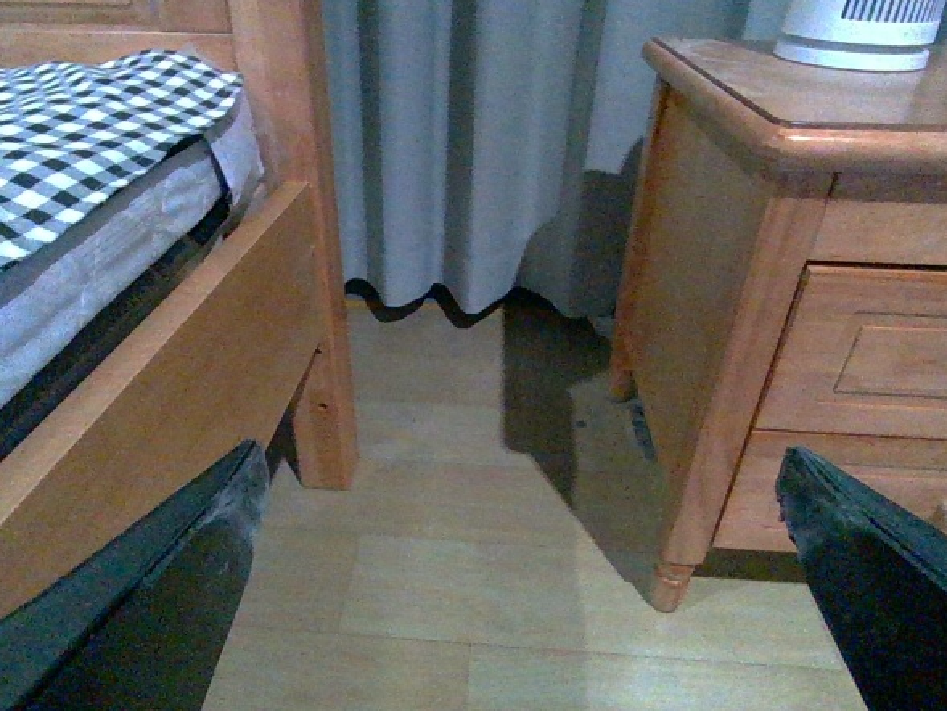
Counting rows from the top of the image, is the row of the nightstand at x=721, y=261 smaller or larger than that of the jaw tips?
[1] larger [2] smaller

[2]

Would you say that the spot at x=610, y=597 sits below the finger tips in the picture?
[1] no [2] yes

[2]

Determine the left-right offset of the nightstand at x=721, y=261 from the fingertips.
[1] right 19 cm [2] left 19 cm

[1]

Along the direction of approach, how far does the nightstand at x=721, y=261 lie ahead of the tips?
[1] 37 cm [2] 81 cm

[1]

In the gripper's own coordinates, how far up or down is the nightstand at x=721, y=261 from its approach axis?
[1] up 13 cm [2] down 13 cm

[2]

